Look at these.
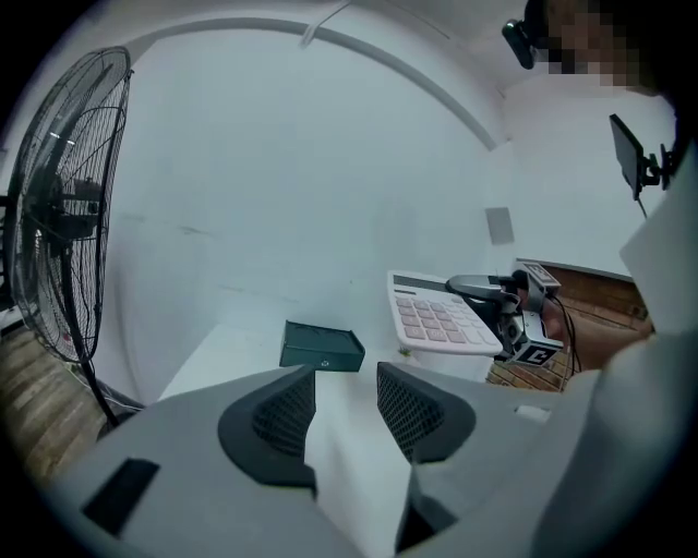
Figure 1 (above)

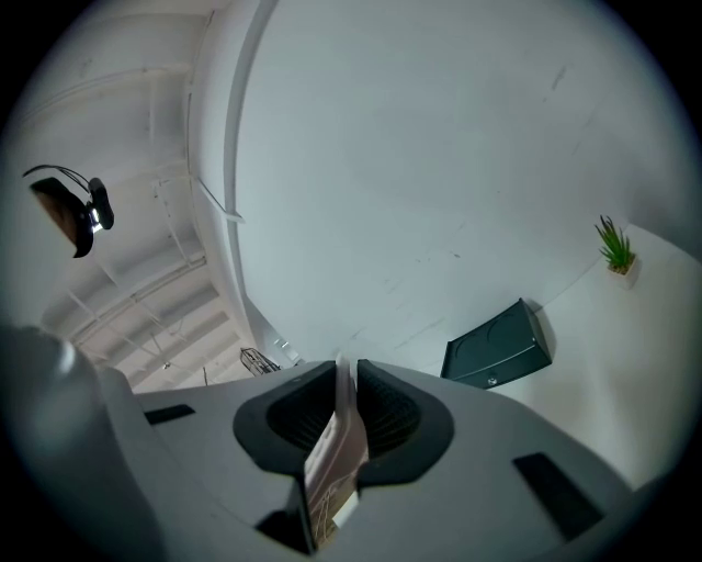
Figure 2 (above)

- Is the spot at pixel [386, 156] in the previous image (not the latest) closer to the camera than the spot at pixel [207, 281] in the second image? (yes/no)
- Yes.
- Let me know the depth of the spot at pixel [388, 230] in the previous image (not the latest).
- 63.3 centimeters.
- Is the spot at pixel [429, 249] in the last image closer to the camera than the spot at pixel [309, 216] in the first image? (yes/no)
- Yes.
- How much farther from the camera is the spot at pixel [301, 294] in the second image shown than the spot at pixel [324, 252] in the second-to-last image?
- 46.5 centimeters.
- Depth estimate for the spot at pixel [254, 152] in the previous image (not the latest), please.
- 43.5 centimeters.
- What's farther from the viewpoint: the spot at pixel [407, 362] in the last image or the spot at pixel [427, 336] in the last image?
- The spot at pixel [407, 362] in the last image.
